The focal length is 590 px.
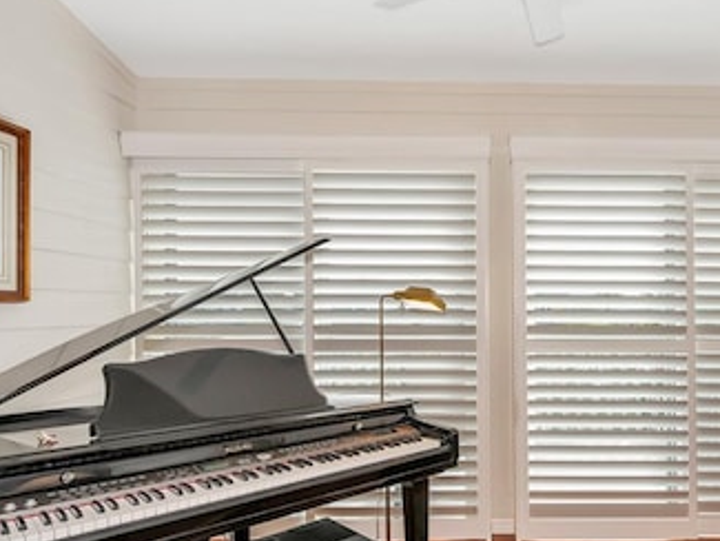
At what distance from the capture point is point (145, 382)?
2090mm

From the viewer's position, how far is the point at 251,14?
3.15 meters

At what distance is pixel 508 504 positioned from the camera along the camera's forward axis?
3282mm

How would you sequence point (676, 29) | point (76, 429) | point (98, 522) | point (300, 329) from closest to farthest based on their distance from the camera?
point (98, 522) < point (76, 429) < point (676, 29) < point (300, 329)

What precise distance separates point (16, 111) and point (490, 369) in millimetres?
2536

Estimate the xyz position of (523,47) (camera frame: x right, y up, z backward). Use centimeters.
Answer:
(89, 118, -308)

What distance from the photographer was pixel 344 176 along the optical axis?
11.3 ft

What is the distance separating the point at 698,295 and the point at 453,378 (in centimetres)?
147

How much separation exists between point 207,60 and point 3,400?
2345mm

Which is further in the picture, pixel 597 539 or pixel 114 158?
pixel 114 158

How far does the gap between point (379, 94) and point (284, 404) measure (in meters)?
2.01

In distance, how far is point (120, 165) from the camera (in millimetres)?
3676

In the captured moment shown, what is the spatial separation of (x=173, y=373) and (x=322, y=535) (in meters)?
0.77

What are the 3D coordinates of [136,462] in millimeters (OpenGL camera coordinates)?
(-624, -568, -1905)

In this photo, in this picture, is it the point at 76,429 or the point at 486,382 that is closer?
the point at 76,429

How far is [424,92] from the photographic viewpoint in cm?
348

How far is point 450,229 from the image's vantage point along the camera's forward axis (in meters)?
3.31

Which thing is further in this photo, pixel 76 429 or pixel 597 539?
pixel 597 539

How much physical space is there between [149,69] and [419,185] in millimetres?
1655

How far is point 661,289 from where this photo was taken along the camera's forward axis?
3.03m

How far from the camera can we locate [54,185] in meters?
3.21

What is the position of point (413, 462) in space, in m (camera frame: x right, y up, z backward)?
(0.21, -0.71, -2.17)

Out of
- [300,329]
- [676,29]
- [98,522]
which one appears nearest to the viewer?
[98,522]
